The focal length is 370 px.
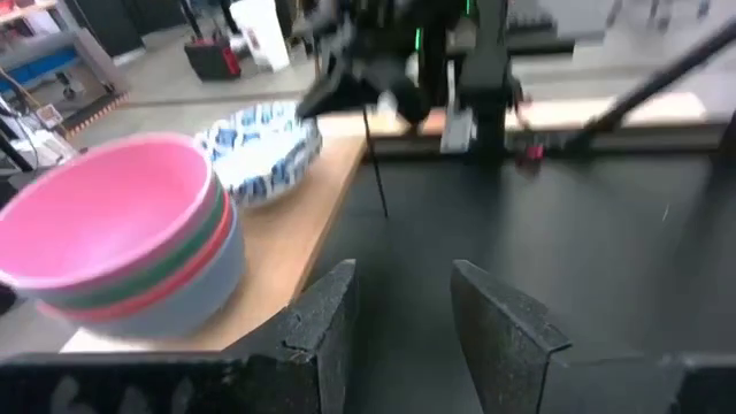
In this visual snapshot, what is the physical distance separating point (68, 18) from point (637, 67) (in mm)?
5486

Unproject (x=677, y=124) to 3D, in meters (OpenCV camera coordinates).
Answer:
(0.506, -0.142, 0.608)

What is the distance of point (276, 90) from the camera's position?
133.55 inches

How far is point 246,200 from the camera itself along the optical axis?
377 millimetres

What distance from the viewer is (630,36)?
109.07 inches

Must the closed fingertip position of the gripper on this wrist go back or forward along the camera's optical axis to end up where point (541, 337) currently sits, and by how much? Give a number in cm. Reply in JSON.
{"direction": "back", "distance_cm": 4.7}

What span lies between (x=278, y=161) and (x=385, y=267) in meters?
0.225

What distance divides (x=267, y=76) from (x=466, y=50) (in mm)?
3202

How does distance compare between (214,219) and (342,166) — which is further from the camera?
(342,166)

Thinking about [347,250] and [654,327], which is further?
[347,250]

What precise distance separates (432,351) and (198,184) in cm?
30.3

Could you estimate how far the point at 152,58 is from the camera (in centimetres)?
505.0

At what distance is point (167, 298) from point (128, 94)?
15.986 feet

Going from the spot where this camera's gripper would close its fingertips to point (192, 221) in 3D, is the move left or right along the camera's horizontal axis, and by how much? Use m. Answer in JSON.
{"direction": "left", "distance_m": 0.129}

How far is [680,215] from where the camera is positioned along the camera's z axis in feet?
1.609

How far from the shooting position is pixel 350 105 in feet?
1.191

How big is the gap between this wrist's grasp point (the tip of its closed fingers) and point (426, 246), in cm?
43.6

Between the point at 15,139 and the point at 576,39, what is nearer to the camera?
the point at 576,39

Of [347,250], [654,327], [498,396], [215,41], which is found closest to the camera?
[498,396]

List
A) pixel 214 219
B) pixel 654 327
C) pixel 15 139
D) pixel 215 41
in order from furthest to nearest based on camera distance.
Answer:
pixel 215 41 → pixel 15 139 → pixel 654 327 → pixel 214 219

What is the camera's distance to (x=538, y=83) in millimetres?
2535

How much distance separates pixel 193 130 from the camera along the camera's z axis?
3.140m

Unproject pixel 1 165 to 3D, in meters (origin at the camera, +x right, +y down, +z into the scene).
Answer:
(-2.899, -0.360, 2.895)

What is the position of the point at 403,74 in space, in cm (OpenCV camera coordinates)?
(2.5, -10.8, 29.3)

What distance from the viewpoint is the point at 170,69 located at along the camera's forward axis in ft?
14.790

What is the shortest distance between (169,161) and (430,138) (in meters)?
0.508

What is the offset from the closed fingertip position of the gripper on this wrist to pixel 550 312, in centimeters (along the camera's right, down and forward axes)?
(2.5, 0.1, -3.7)
